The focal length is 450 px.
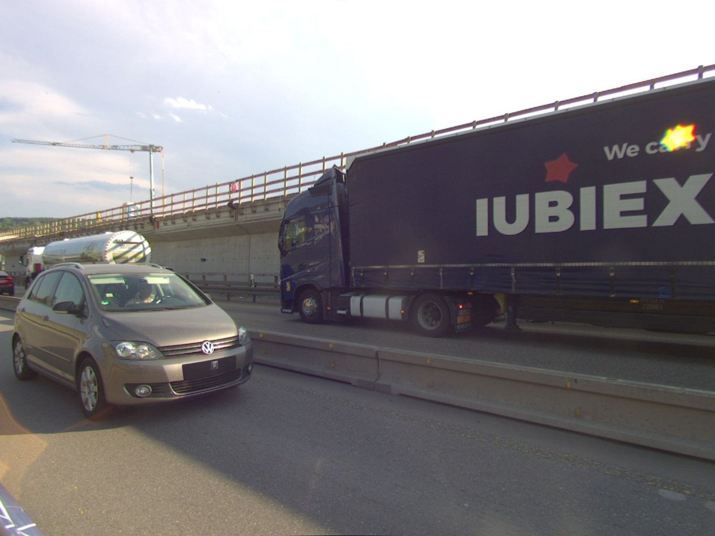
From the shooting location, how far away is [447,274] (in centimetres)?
904

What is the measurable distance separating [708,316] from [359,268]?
6.58m

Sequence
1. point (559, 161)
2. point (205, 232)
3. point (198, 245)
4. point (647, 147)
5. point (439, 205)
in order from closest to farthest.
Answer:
1. point (647, 147)
2. point (559, 161)
3. point (439, 205)
4. point (205, 232)
5. point (198, 245)

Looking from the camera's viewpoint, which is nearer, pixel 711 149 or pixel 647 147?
pixel 711 149

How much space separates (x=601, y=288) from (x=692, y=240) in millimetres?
1351

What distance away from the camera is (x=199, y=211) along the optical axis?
2736cm

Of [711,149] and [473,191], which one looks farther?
[473,191]

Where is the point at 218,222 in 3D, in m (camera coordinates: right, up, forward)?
(-8.22, 2.59, 26.08)

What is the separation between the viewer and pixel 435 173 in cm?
917

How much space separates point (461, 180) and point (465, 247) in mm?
1287

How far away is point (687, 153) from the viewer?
659 centimetres

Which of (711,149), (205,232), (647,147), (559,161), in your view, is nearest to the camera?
(711,149)

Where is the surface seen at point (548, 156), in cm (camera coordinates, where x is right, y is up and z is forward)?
(330, 188, 779)

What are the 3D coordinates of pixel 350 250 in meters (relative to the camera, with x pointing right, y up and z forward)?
(-0.18, 0.40, 10.68)

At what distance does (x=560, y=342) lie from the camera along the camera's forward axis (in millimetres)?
8534

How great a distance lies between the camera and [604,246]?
7250mm

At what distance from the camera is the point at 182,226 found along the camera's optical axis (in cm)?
2871

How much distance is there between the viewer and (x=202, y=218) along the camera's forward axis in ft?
89.3

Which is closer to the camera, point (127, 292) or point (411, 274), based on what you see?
point (127, 292)

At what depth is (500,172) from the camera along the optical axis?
8300 mm

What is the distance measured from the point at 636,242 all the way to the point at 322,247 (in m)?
6.77

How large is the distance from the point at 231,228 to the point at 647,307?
2183 cm

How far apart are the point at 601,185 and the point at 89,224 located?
41.9 meters
